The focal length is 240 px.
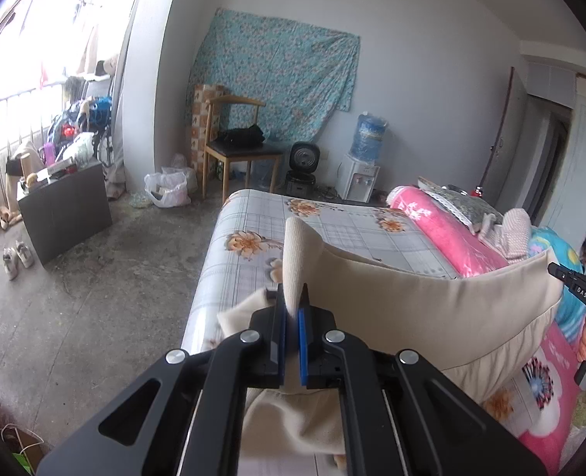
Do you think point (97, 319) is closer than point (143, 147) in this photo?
Yes

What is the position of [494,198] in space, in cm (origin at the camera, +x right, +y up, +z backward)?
(244.0, 46.6, -209.2)

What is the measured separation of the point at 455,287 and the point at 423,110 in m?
2.311

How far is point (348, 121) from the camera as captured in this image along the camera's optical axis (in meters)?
1.861

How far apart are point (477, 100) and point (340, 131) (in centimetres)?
171.2

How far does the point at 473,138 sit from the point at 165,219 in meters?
3.019

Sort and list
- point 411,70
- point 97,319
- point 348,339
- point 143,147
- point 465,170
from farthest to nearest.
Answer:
point 465,170
point 411,70
point 143,147
point 97,319
point 348,339

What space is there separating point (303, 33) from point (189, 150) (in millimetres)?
1367

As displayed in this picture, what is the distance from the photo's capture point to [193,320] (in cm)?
33.2

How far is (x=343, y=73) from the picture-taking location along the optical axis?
161.4 cm

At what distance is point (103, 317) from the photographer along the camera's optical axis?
2.257ft

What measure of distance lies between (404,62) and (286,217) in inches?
80.81

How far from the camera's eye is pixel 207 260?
458mm

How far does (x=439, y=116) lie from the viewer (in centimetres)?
180.9

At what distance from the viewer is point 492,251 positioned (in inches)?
25.08

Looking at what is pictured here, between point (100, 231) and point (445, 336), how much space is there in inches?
61.51

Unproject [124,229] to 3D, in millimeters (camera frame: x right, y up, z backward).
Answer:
(-980, 44, -1138)

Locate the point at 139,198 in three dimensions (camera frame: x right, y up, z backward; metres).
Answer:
(-1.060, 0.265, -1.386)

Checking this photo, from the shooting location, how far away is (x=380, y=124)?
65.41 inches

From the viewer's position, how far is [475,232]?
70.1cm

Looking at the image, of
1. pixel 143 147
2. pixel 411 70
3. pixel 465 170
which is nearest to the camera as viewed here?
pixel 143 147

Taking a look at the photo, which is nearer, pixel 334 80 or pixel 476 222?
pixel 476 222
